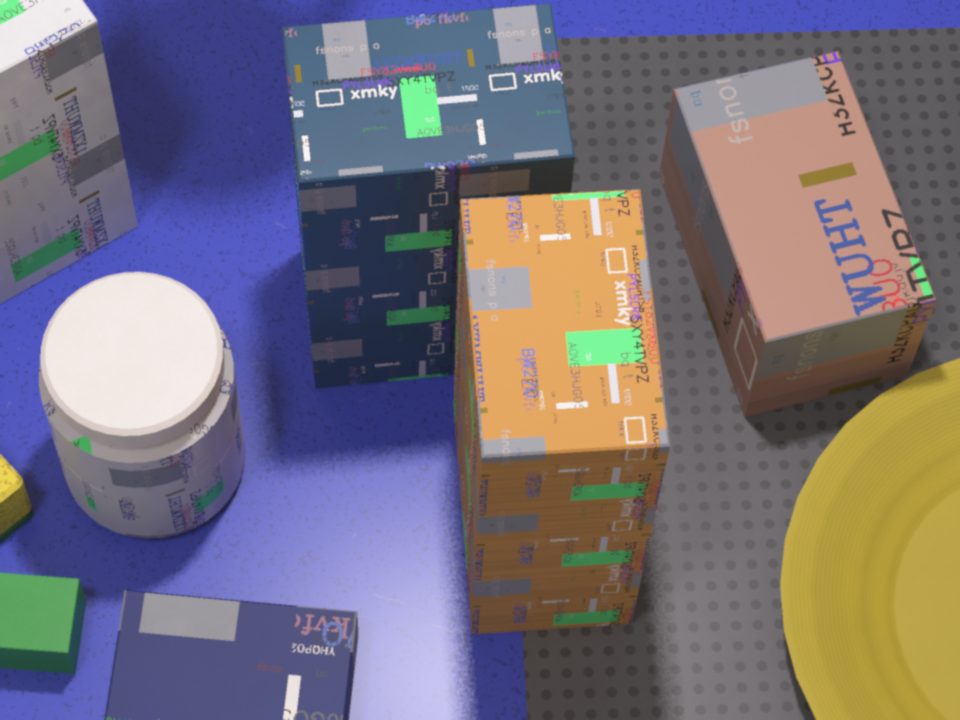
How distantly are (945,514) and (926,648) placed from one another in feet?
0.188

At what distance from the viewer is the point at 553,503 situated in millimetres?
914

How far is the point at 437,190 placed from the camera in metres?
0.936

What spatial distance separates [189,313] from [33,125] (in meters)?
0.095

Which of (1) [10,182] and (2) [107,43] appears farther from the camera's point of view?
(2) [107,43]

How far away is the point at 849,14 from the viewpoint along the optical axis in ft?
3.798

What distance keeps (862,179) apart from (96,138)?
0.300m

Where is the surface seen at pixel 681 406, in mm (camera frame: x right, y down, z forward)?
(82, 19, 1075)

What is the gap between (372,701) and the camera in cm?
101.8

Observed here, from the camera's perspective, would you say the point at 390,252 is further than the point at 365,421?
No

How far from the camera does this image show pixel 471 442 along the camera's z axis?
3.078ft

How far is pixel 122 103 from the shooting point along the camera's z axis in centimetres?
113.0

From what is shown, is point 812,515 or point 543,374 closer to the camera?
point 543,374

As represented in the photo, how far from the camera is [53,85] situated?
3.212 ft

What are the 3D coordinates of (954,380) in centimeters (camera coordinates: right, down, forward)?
(19.1, 0.8, 106.4)

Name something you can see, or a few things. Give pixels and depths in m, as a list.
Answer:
- jar [142, 404]: 0.959 m

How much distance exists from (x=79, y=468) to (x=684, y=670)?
0.804ft

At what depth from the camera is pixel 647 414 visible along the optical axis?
0.881 meters
